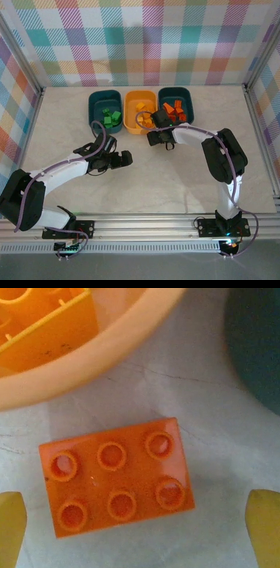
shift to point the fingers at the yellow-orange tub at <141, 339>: Right by 0.1 centimeters / up by 5.9 centimeters
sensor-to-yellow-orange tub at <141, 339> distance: 5.2 centimeters
